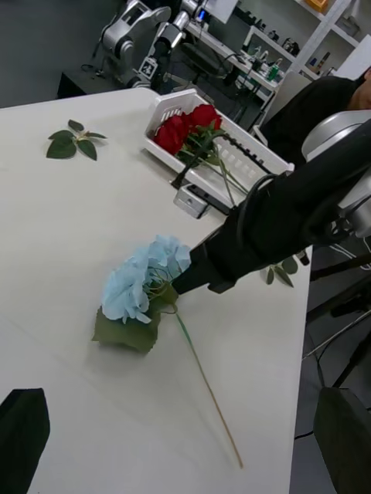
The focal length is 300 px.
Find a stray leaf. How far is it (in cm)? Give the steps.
Pixel: (61, 148)
Edge pixels: (49, 148), (76, 148)
Span in pixels = 76 - 49 = 27 px
True span ≈ 5.2 cm
Depth = focal length · true span / span in pixels = 300 · 5.2 / 27 = 57.8 cm
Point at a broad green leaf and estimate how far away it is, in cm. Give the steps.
Pixel: (88, 148)
Edge pixels: (80, 140), (97, 157)
Span in pixels = √((97 - 80)² + (157 - 140)²) = 24 px
True span ≈ 4.8 cm
Depth = focal length · true span / span in pixels = 300 · 4.8 / 24 = 60.0 cm
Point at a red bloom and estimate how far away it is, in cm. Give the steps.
Pixel: (204, 116)
Edge pixels: (190, 114), (221, 118)
Span in pixels = √((221 - 190)² + (118 - 114)²) = 31 px
True span ≈ 7.9 cm
Depth = focal length · true span / span in pixels = 300 · 7.9 / 31 = 76.5 cm
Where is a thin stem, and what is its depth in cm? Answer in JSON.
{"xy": [182, 325], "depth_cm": 45.4}
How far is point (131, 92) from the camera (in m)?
0.923
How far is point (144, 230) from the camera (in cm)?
55.1
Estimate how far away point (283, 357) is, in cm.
51.6
